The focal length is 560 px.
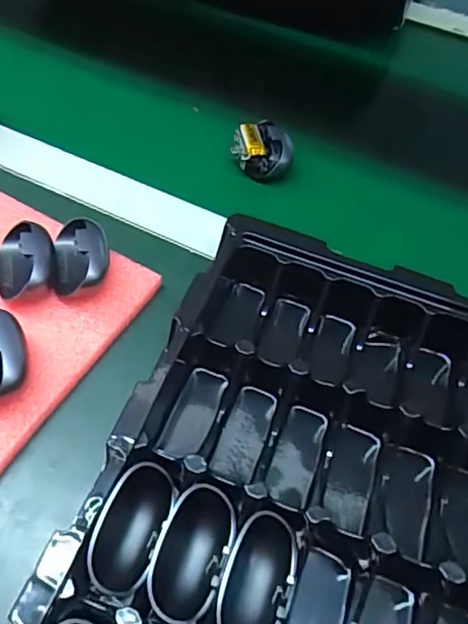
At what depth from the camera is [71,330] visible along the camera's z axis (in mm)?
337

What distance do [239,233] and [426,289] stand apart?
0.12 metres

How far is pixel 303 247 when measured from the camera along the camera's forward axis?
1.151 feet

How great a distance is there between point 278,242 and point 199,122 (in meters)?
0.23

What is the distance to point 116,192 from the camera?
0.42 metres

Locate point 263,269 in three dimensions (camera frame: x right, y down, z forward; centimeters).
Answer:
(1.9, -2.8, 36.1)

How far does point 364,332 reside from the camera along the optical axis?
14.54 inches

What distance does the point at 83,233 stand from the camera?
0.35 metres

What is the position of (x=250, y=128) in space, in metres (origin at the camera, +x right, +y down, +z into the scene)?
(0.013, -0.151, 0.452)

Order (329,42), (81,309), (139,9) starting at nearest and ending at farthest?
(81,309) < (329,42) < (139,9)

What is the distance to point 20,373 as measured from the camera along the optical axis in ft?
0.99

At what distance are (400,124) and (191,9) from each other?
299 millimetres

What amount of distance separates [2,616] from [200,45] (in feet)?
2.18

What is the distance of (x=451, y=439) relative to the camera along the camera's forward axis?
0.30 m

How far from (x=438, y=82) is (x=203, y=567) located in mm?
597

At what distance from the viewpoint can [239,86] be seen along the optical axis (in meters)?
0.78

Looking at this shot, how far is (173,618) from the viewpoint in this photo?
0.25 meters

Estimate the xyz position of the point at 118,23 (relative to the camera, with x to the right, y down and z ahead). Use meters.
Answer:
(-0.156, -0.392, 0.732)

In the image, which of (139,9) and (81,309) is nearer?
(81,309)

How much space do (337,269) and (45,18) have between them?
64.4cm

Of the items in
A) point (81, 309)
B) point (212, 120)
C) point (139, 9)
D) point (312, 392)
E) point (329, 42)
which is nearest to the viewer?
point (312, 392)

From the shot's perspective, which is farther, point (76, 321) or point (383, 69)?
point (383, 69)

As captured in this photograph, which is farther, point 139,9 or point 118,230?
point 139,9
